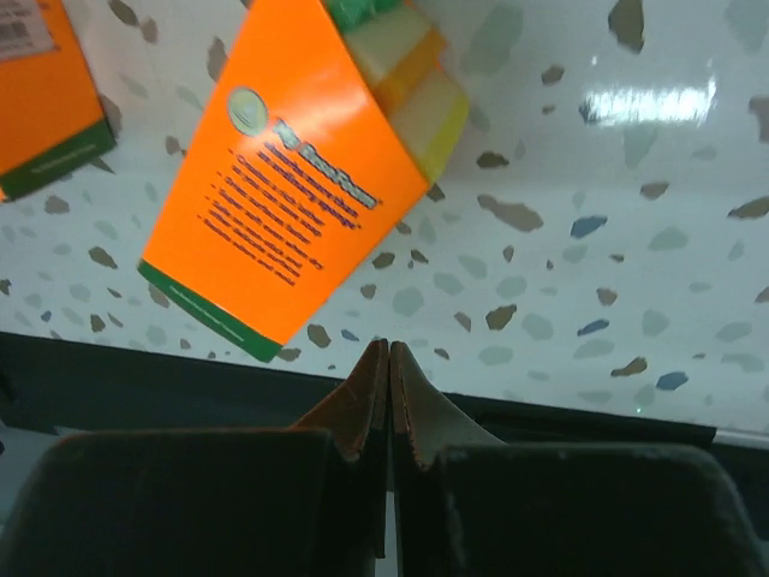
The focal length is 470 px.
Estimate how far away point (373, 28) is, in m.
0.128
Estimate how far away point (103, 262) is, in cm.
30.0
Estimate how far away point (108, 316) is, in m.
0.332
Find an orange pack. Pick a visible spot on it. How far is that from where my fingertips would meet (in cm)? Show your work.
Where the fingertips would meet: at (389, 352), depth ≈ 14.9 cm
Orange pack: at (297, 177), depth ≈ 14.2 cm
Forward = object depth − fingertip depth = 14.2 − 14.9 = -0.7 cm
Right of the fingertips ≈ -2.8 cm
Down from the fingertips ≈ -5.4 cm
Total distance = √(forward² + right² + down²) = √((-0.7)² + (-2.8)² + (-5.4)²) = 6.1 cm
